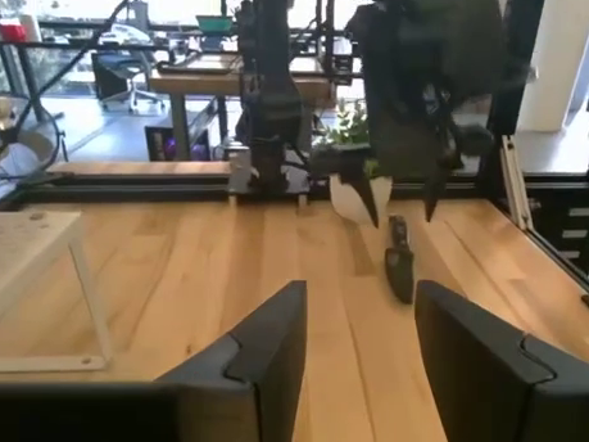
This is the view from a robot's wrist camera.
[request] depth of pixel (556, 208)
Measure in millimetres. Digits only.
[reply] 667
[request] What distance separates pixel (447, 36) from the camera (millimetres)? Digits only.
[reply] 297
[request] how far away is pixel (556, 208) from pixel (348, 159)
Measure in millimetres. Digits only.
[reply] 468
[request] How far is it from pixel (431, 234) over to pixel (267, 324) (millimetres)? Digits only.
[reply] 517
